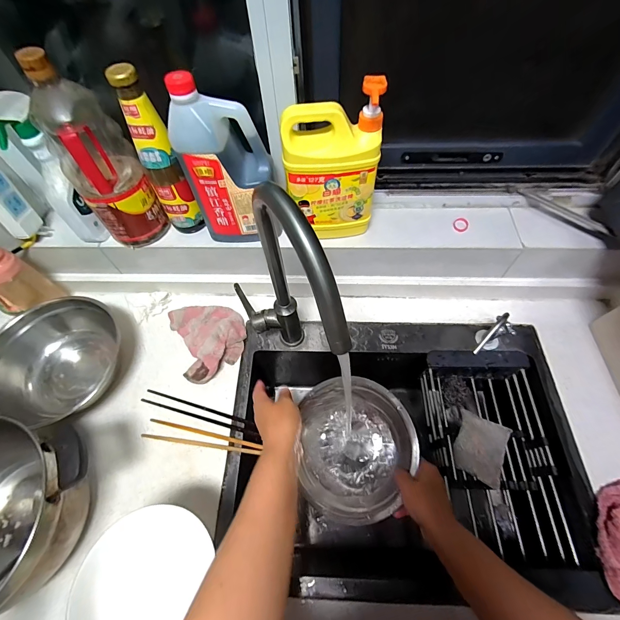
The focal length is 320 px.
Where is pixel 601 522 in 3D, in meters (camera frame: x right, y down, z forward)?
(0.419, 0.306, 0.467)

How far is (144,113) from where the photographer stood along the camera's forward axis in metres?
0.450

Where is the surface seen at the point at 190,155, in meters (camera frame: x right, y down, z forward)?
(-0.168, -0.218, 0.458)

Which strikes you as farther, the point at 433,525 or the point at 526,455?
the point at 526,455

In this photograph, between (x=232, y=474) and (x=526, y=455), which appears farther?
(x=526, y=455)

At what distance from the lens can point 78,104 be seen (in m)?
0.430

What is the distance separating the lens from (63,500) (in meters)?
0.429

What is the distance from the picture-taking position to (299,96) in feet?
1.633

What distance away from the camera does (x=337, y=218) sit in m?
0.553

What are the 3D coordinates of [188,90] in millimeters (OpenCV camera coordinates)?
(-157, -283, 418)

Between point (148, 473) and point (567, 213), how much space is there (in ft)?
2.763

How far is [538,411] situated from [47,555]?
2.488ft

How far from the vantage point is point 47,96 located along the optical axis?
41.7 cm

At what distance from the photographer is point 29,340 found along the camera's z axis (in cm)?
58.5

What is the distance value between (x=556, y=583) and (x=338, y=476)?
33.3cm

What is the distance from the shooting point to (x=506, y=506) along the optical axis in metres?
0.556

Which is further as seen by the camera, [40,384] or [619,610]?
[40,384]

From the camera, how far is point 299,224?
270 millimetres

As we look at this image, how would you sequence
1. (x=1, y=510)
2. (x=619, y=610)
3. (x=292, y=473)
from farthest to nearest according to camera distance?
1. (x=1, y=510)
2. (x=619, y=610)
3. (x=292, y=473)

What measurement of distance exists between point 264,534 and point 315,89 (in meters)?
0.608

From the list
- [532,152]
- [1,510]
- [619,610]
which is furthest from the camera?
[532,152]

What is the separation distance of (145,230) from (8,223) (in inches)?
8.82

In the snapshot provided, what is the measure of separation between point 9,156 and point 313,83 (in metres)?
0.548
